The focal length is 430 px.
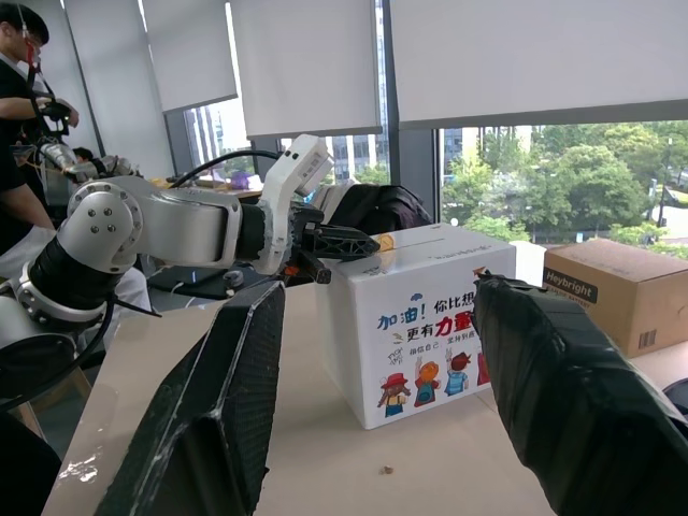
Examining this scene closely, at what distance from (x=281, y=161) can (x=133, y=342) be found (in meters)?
0.387

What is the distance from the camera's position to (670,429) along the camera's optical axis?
5.7 centimetres

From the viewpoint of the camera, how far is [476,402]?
415mm

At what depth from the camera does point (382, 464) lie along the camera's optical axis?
1.159 ft

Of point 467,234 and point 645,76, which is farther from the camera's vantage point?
point 645,76

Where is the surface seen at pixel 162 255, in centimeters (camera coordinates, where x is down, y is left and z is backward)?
(-0.2, 12.6, -31.3)

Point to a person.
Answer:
[20, 97]

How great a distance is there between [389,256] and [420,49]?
0.858 metres

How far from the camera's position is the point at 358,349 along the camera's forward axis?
366mm

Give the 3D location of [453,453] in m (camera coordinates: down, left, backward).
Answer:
(0.165, -0.101, -0.358)

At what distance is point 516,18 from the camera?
81.0 centimetres

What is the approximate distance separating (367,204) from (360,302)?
2.465ft

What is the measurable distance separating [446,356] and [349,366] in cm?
9.2

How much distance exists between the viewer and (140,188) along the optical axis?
0.306 m

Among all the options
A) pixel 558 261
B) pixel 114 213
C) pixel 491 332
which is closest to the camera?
pixel 491 332

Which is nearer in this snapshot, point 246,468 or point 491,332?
point 246,468

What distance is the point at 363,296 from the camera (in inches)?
13.64

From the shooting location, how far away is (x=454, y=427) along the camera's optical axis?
15.23 inches
